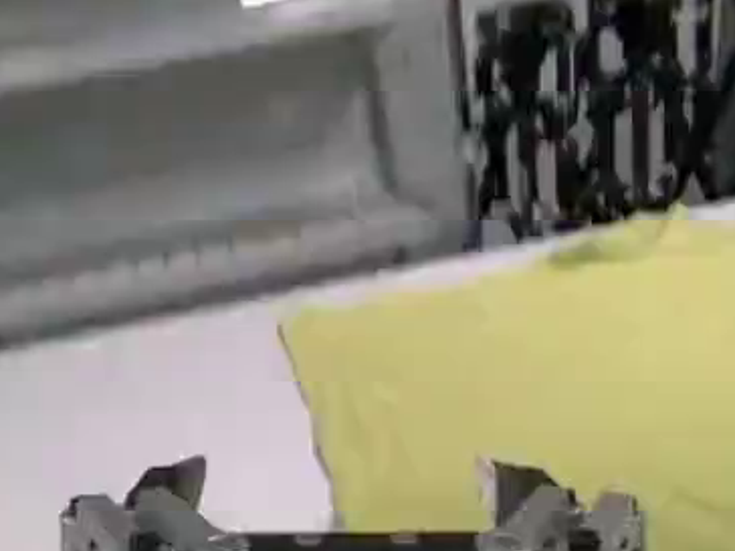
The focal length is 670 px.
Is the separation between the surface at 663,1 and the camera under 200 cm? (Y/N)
Y
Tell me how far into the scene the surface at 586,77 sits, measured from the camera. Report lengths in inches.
The surface at 586,77 has a depth from the camera of 52.4 in.
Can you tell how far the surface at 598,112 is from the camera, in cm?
The surface at 598,112 has a depth from the camera of 133.1 cm.
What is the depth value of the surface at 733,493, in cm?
The camera sees the surface at 733,493 at a depth of 30.2 cm.
